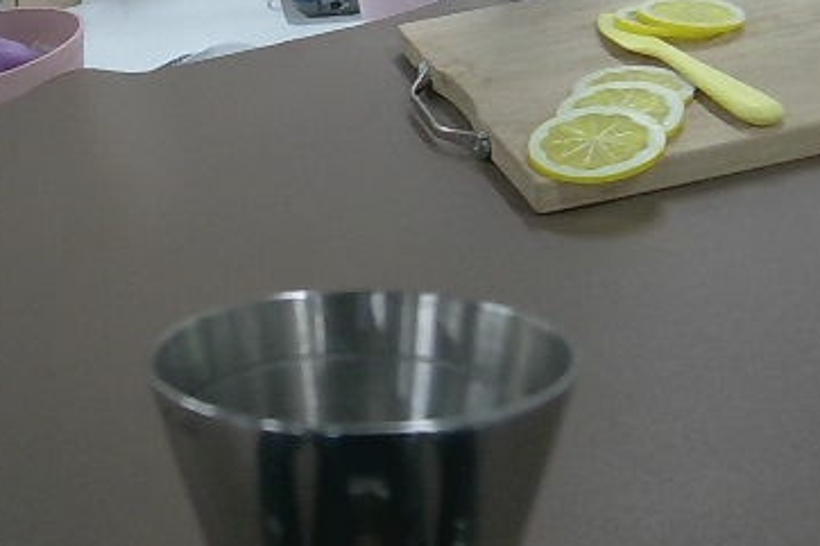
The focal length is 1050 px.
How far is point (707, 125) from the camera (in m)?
0.484
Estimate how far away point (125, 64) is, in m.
1.057
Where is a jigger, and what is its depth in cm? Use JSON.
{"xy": [361, 436], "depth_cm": 10.6}
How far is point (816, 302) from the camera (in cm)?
38.4
